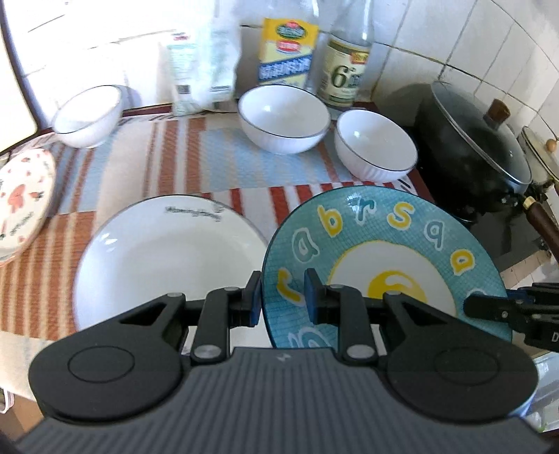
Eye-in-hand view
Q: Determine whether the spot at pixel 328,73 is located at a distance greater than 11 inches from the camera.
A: yes
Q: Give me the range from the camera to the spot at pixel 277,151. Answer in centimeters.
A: I'd say 31.3 centimeters.
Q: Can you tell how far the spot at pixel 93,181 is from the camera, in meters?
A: Depth: 0.281 meters.
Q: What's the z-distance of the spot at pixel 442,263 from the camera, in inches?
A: 7.4 inches.
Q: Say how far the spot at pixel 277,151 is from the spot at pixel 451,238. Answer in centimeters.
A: Just about 21.9 centimeters.
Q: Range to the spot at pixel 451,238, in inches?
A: Roughly 7.5 inches from the viewpoint.
